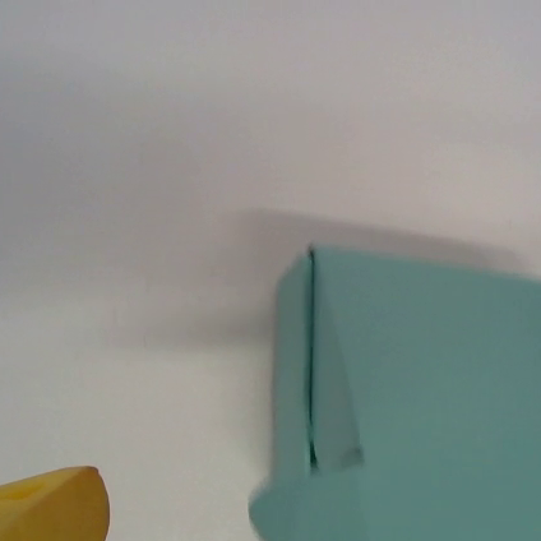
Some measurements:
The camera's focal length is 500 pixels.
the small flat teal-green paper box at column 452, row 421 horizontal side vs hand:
right
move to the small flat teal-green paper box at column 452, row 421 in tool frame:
right: 37 mm, down: 51 mm, forward: 83 mm
